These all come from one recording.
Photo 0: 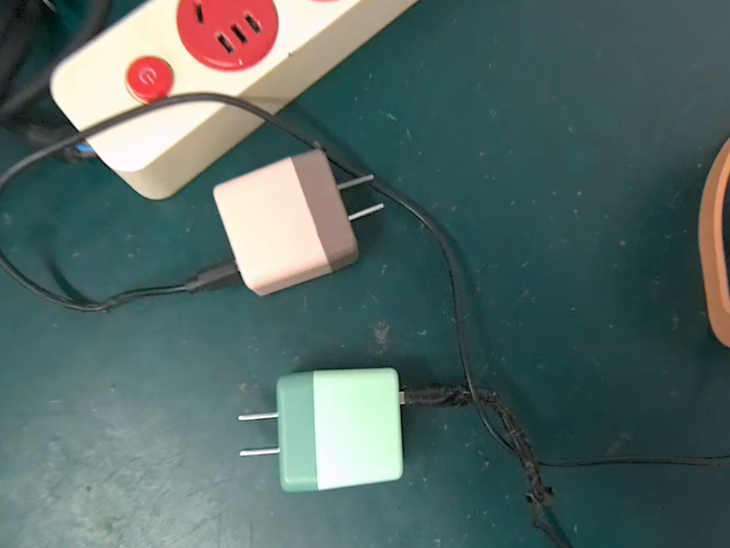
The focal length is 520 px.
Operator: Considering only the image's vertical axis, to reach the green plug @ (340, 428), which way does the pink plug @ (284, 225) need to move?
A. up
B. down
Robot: B
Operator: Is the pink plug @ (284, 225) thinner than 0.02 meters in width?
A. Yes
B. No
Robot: B
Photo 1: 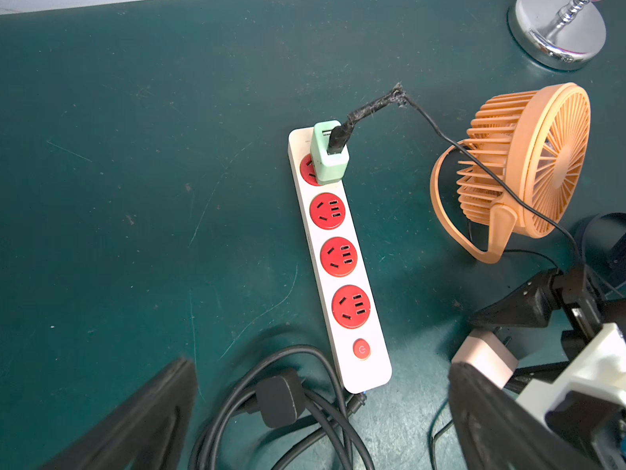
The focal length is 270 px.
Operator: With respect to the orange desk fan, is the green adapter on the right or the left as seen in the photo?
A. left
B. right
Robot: A
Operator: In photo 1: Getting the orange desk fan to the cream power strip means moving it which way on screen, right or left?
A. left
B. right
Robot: A
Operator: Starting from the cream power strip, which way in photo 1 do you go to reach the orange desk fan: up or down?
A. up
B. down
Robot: A
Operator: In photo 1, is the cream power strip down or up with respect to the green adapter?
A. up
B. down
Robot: B
